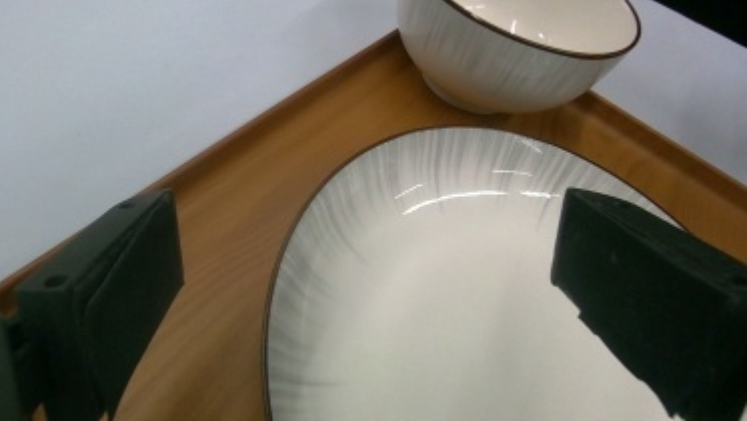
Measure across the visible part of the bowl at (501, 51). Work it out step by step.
True span ≈ 11.0 cm
Edges: (399, 27), (639, 27)
Apparent span = 639 - 399 = 240 px
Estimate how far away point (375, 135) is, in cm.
21.1
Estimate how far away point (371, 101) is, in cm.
22.5
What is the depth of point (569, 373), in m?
0.16
